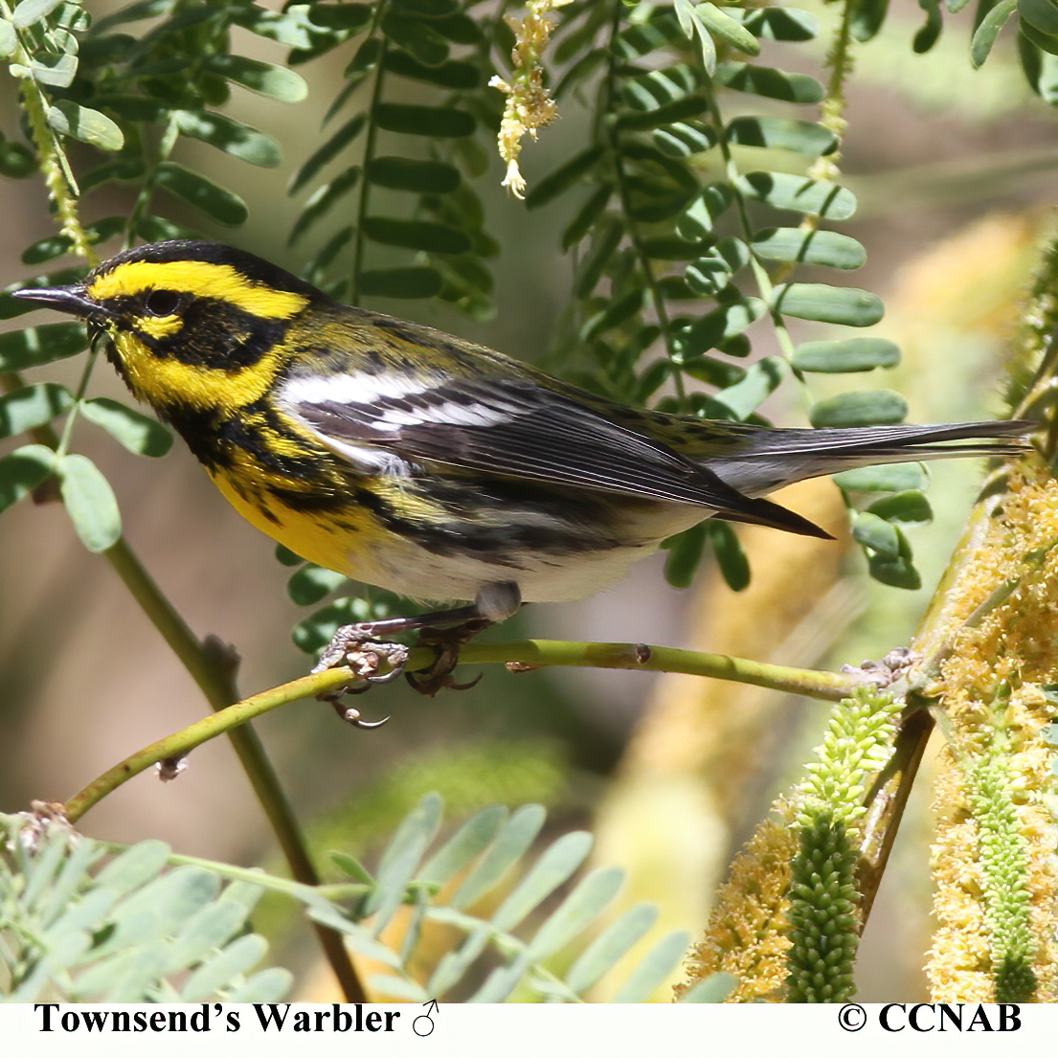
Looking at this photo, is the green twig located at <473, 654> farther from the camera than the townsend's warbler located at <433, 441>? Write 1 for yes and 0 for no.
0
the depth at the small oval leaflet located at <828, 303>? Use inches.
8.4 inches.
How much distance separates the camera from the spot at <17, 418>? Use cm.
20.1 centimetres.
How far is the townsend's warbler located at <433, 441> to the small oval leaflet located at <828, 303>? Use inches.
2.0 inches.
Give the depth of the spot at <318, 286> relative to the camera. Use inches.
9.5 inches.
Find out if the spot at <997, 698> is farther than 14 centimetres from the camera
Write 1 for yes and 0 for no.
1
